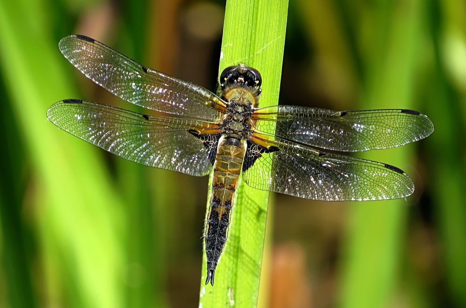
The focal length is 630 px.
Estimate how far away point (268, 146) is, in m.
0.12
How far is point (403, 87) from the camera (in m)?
0.14
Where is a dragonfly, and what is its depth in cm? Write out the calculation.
Location: (234, 135)
Opposite edges: (52, 105), (410, 180)
Size in pixels = √((410 − 52)² + (180 − 105)²) = 366 px
True size ≈ 7.1 cm
Depth = focal length × true size / size in pixels = 630 × 7.1 / 366 = 12.2 cm
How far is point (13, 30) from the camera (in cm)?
12.5
